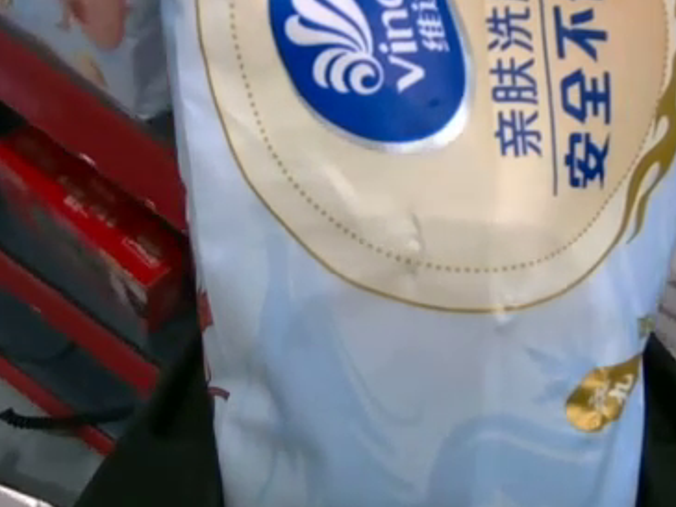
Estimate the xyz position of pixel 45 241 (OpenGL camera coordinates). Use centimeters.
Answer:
(-33.4, 1.3, -70.1)

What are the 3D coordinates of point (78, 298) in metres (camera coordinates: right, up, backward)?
(-0.301, -0.054, -0.711)

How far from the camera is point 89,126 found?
37.3 cm

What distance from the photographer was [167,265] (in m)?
0.655

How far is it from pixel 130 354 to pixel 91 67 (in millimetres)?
435

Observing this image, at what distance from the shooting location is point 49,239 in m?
0.694

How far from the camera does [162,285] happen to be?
660 mm

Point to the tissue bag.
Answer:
[434,224]

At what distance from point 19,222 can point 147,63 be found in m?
0.465

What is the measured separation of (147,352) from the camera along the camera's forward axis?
0.696 metres

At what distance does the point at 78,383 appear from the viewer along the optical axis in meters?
1.020

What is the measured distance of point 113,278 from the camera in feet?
2.166

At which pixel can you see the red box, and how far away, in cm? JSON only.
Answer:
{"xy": [82, 224], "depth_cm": 63.7}

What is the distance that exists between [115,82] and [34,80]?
0.066 metres

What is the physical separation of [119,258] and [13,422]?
67.7 centimetres

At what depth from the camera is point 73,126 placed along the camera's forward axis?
0.378 meters
